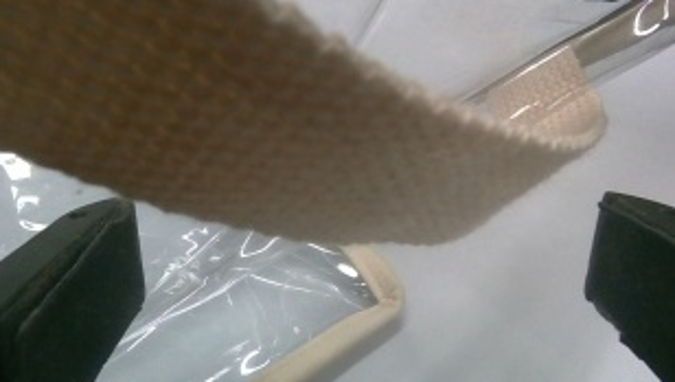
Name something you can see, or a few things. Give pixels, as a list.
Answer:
- cream strap (180, 93)

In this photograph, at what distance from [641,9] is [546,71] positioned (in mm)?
25

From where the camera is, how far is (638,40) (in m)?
0.12

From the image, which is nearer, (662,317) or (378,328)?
(662,317)

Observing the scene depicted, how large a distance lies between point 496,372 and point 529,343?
21 mm

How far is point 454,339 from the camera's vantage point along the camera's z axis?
0.571 ft

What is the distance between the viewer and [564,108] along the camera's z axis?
0.11 metres

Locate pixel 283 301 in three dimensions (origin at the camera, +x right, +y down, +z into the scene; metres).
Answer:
(-0.019, 0.039, 0.167)

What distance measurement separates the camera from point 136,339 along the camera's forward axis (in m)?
0.14

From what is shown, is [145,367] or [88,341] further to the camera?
[145,367]

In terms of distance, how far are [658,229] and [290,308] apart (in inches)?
4.63

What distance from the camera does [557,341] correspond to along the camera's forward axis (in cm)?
18.3

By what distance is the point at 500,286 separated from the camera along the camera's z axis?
198 mm

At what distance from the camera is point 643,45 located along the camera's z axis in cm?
12.3

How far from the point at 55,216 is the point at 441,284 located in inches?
5.99

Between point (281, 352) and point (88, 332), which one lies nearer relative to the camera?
point (88, 332)

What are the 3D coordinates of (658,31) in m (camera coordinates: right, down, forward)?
(0.080, -0.040, 0.121)

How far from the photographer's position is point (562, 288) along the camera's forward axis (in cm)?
20.4
